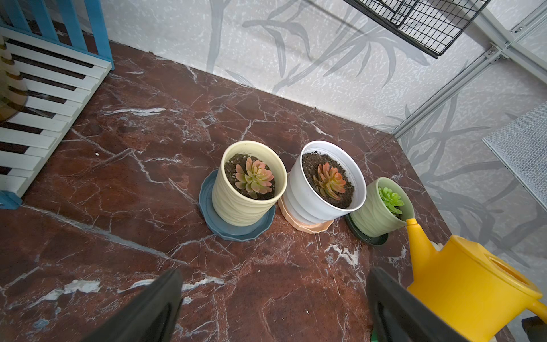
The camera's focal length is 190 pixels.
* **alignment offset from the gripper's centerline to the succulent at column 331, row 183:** Right by 0.102 meters and down by 0.080 meters.
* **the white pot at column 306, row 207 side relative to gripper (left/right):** Right.
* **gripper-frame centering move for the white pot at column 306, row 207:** Right by 0.056 meters and down by 0.103 meters.
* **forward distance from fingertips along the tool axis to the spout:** 0.166 meters.
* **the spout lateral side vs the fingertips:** Right.
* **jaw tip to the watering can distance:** 0.317 meters.
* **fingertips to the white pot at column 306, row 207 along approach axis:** 0.190 meters.
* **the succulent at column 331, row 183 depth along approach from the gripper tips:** 0.222 meters.
